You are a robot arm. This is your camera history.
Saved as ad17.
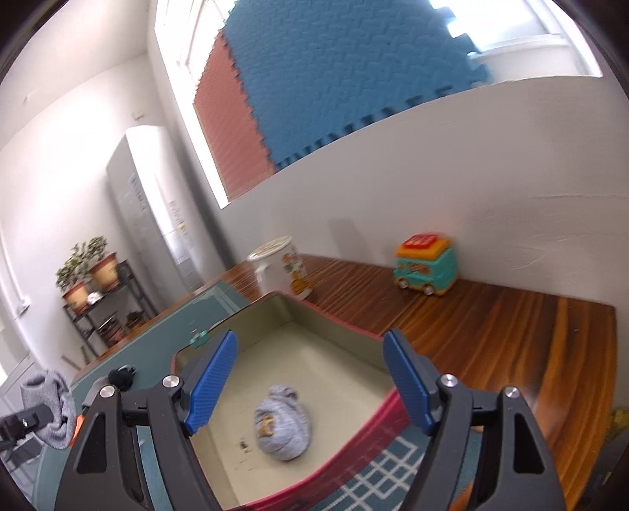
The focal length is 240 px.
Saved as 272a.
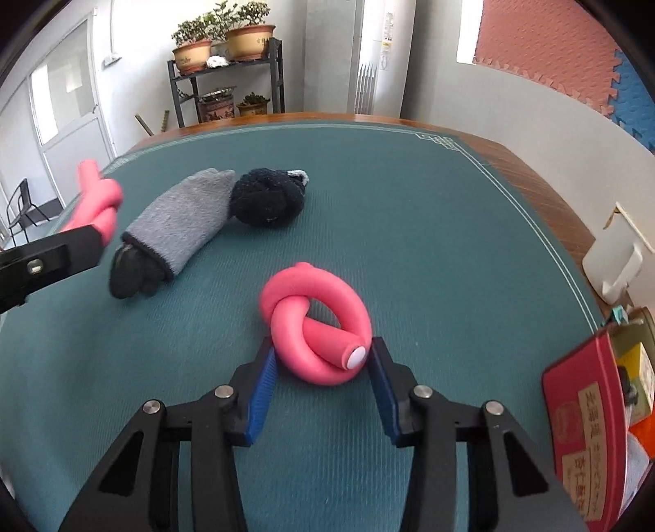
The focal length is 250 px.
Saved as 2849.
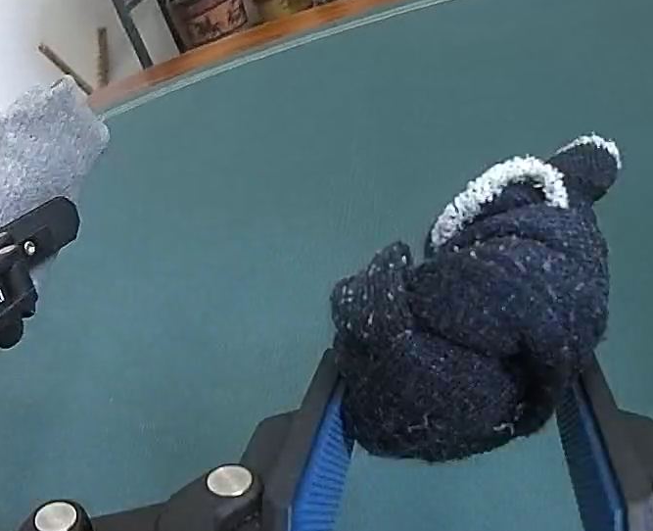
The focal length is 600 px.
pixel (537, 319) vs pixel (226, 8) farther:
Pixel (226, 8)
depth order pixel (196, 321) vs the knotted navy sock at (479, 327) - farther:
Pixel (196, 321)
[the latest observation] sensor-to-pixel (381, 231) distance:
12.4 inches
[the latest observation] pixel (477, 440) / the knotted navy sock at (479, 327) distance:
0.9 inches
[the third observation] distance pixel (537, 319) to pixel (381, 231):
8.7 inches
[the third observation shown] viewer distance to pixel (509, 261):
4.0 inches
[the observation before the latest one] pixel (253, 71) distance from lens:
42.3 inches
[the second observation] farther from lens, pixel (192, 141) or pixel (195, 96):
Pixel (195, 96)
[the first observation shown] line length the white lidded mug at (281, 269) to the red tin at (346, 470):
12.2 inches
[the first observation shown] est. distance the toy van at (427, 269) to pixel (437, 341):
3.7 inches
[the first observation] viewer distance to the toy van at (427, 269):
10.5 inches
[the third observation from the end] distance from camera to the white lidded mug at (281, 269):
15.2 inches
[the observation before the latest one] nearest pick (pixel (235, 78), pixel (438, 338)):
Pixel (438, 338)
